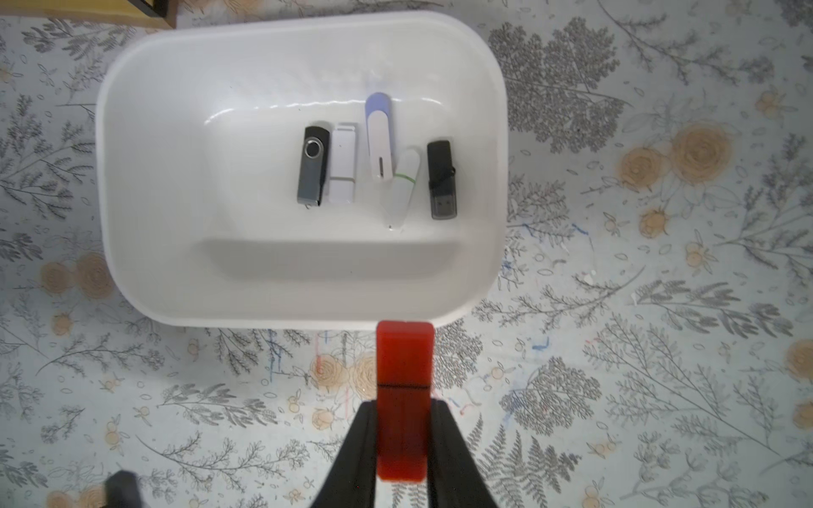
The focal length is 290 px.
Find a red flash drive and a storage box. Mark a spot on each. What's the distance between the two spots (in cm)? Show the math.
Red flash drive: at (404, 361), depth ≈ 8.2 cm
Storage box: at (145, 211), depth ≈ 19.9 cm
Offset across the image ≈ 18.9 cm
Depth offset = 19.9 - 8.2 = 11.7 cm
Distance = √(offset across the image² + depth offset²) = √(18.9² + 11.7²) = 22.2 cm
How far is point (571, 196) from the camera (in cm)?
21.5
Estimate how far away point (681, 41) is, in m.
0.203
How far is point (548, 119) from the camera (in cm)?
21.3
